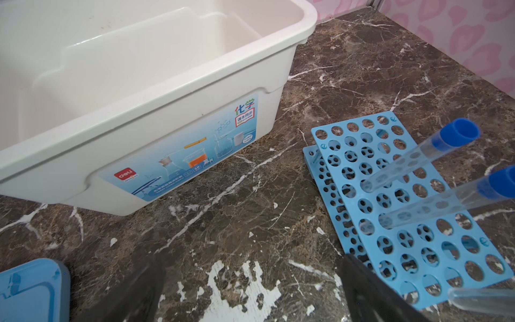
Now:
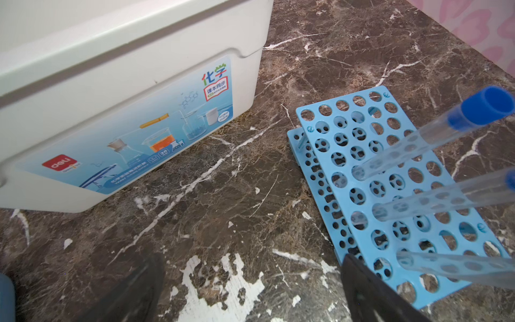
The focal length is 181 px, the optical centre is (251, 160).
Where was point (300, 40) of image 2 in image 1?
[315, 72]
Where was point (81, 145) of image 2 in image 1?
[142, 160]
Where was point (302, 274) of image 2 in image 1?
[316, 286]
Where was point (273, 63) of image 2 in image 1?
[291, 92]
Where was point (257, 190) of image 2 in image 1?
[275, 205]
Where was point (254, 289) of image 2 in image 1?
[271, 296]
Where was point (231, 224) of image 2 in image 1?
[251, 234]
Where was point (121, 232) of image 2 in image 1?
[157, 235]
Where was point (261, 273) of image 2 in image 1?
[278, 281]
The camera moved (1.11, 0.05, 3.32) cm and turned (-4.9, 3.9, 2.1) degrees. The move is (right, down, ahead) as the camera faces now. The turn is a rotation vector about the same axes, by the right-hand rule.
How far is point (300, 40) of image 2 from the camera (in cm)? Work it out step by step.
Same point in image 1: (315, 72)
Lens distortion: small, but non-square pixels can throw off triangulation
Depth ≈ 35.2 cm
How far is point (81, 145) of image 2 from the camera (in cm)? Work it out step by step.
Same point in image 1: (142, 160)
Lens distortion: small
Corrected for the turn = (142, 160) rotated by (4.9, -3.9, -2.1) degrees = (124, 149)
Disparity in x = 124 - 81 = 43 px
Pixels from centre = 124 - 251 = -127 px
Depth = (focal length × move right - pixels from centre × move ahead) / disparity = (181 × 1.11 - (-127) × 3.32) / 43 = (200.91 - (-421.64)) / 43 = 622.55 / 43 = 14.5 cm
